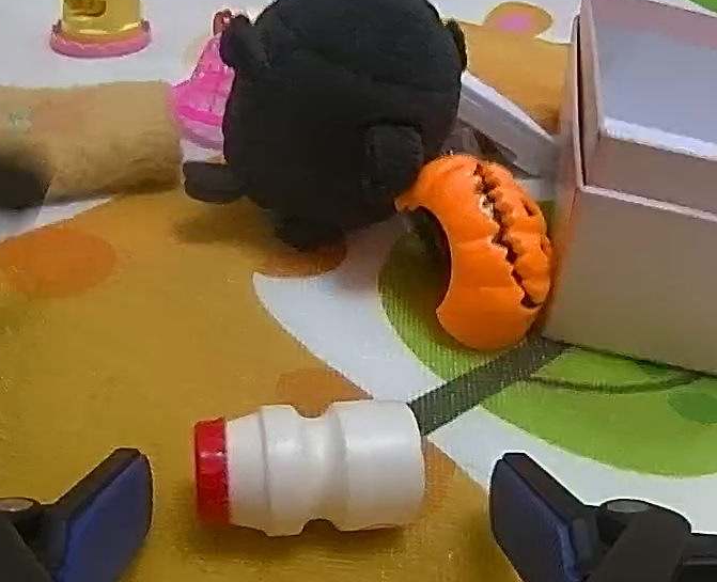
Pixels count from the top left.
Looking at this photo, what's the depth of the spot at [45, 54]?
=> The spot at [45, 54] sits about 14.9 in away.
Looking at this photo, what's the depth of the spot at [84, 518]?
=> The spot at [84, 518] sits about 4.0 in away.
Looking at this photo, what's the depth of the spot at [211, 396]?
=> The spot at [211, 396] sits about 7.5 in away.
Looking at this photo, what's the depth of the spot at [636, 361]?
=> The spot at [636, 361] sits about 8.9 in away.
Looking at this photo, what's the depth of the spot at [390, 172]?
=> The spot at [390, 172] sits about 8.6 in away.
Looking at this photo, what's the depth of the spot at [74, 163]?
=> The spot at [74, 163] sits about 10.1 in away.
